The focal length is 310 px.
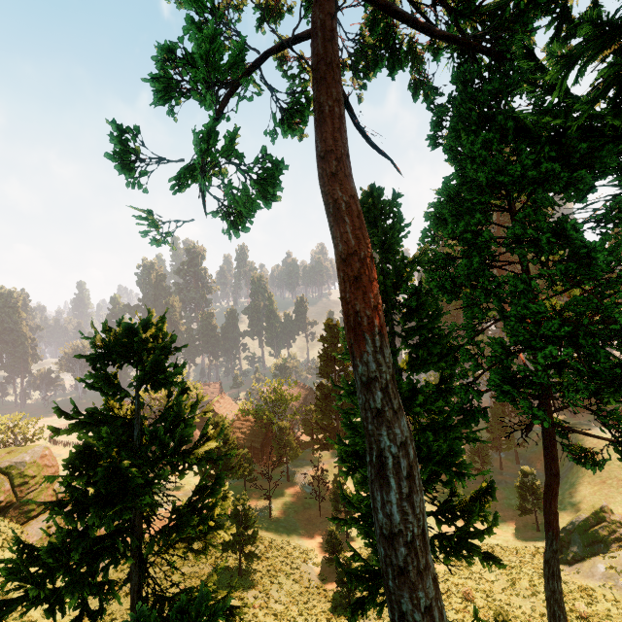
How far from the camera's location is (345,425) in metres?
14.0

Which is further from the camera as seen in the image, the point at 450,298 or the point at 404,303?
the point at 404,303

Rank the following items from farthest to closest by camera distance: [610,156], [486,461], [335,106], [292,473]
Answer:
1. [292,473]
2. [486,461]
3. [610,156]
4. [335,106]

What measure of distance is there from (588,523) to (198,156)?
35.4 meters

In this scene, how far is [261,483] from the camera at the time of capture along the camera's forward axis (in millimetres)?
46312

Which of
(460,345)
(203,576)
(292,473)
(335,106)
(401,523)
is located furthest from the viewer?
(292,473)

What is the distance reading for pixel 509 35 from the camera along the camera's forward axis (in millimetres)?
15414

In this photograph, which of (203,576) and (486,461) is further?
(486,461)

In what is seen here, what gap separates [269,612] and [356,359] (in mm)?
23035

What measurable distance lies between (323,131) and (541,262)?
10237mm

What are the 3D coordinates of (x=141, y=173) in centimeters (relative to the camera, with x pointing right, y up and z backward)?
(-775, 628, -1421)

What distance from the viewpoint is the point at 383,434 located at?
7.87 metres

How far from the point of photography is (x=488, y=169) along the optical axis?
13586mm

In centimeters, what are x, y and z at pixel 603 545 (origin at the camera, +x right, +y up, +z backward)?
(2150, -1728, -2289)

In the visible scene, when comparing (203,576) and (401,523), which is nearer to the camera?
(401,523)

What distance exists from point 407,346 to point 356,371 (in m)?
7.25

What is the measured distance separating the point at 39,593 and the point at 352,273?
16.0 metres

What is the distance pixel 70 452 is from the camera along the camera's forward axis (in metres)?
10.5

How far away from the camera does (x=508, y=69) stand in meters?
14.0

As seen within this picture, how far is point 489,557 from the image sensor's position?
12156 mm

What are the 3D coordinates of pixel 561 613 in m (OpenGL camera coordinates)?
(11.52, -13.94, -14.32)

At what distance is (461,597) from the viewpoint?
72.6 feet

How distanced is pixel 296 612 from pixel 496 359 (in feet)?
74.8
